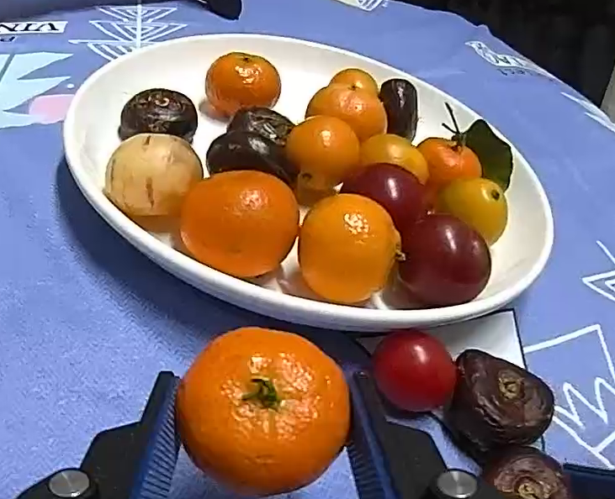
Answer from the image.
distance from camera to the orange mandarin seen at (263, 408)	9.9 cm
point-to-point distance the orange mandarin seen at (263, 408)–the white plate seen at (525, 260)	17.1 cm
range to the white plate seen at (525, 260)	22.7 cm
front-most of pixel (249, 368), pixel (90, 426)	pixel (249, 368)
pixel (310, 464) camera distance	10.0 cm
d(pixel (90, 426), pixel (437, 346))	12.1 cm
